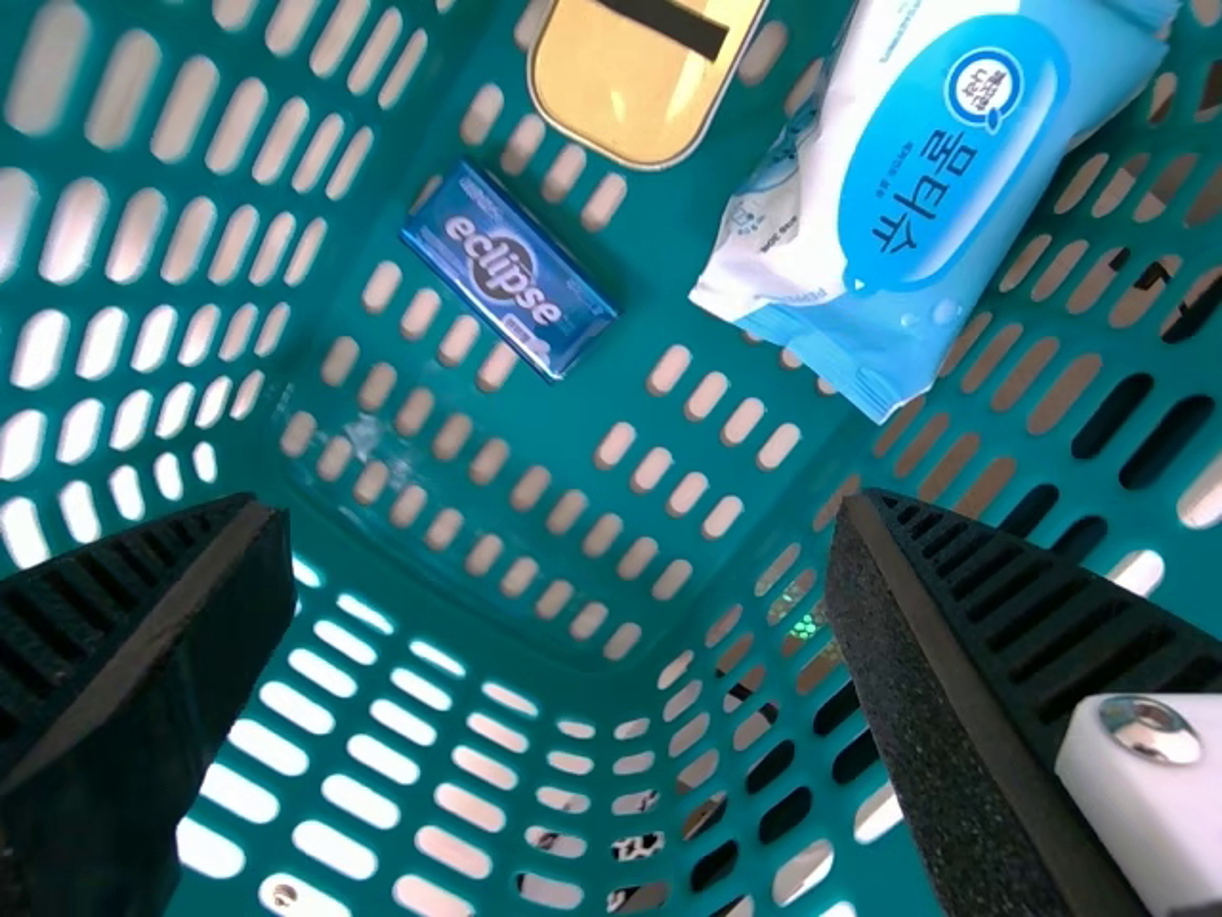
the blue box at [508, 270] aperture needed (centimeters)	3.8
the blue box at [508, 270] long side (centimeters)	7.5
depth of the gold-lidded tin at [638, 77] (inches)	8.5
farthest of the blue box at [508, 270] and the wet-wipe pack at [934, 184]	blue box
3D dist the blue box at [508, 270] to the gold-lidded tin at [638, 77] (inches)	3.1
